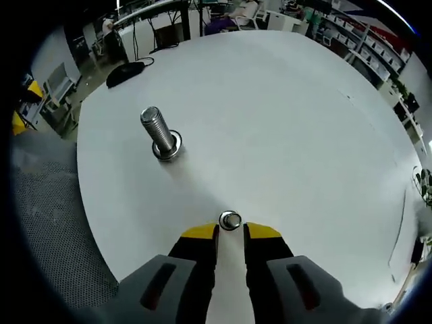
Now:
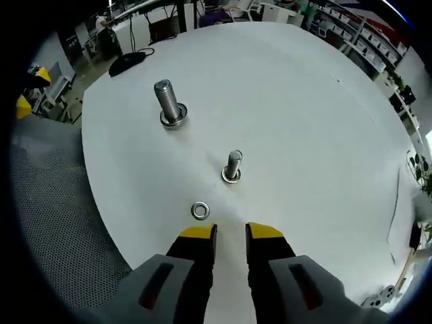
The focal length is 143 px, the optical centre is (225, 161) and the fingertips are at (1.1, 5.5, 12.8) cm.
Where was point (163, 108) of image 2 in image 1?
[154, 139]
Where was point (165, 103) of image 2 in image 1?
[156, 135]
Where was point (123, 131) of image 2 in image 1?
[117, 157]
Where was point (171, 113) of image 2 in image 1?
[164, 144]
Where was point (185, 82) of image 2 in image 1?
[184, 94]
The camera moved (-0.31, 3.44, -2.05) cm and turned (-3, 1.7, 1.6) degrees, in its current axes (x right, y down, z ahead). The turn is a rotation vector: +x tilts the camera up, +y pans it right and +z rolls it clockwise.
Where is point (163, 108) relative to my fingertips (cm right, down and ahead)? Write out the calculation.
Match in image 1: (154, 139)
Lens distortion: too large to triangulate
Depth by eye ≈ 14.6 cm
Right of the camera ≈ -7.2 cm
Down from the camera ≈ -6.1 cm
Offset = (right, down, depth) - fingertips = (-7.2, -6.1, 14.6) - (1.1, 5.5, 12.8) = (-8.3, -11.6, 1.8) cm
Between the fingers? no
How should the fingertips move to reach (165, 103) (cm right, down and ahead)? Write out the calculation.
Match in image 1: (156, 135)
Lens distortion: too large to triangulate
Depth by eye ≈ 13.8 cm
Right of the camera ≈ -6.5 cm
Down from the camera ≈ -6.3 cm
Offset = (right, down, depth) - fingertips = (-6.5, -6.3, 13.8) - (1.1, 5.5, 12.8) = (-7.6, -11.8, 1.0) cm
Between the fingers? no
